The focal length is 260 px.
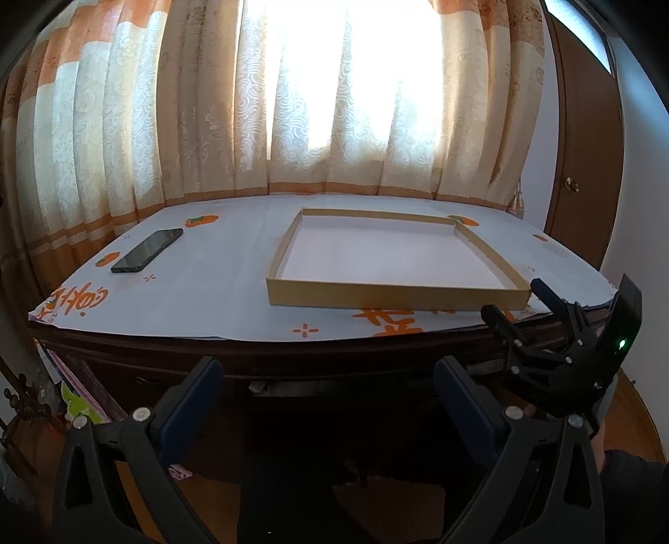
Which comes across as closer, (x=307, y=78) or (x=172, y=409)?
(x=172, y=409)

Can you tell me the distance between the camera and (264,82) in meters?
0.488

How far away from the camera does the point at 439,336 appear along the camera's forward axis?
8.61 inches

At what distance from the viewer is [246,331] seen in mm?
215

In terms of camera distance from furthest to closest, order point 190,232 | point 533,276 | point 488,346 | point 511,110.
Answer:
point 511,110 > point 190,232 > point 533,276 > point 488,346

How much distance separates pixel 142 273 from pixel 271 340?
0.251m

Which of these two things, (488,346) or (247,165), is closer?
(488,346)

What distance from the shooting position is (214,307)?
24.3cm

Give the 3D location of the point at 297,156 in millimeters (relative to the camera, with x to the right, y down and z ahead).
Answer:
(-79, -350, 622)

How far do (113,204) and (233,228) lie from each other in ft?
1.697

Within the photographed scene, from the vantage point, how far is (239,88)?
0.477 metres

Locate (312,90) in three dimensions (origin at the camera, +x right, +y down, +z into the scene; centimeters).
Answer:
(-3.7, -50.1, 51.3)

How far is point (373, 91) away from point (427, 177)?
30.2cm

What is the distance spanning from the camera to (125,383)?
0.965 ft

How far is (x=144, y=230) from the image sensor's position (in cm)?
46.4

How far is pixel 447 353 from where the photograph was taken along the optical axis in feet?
0.729

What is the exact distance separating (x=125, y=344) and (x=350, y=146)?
2.165 ft
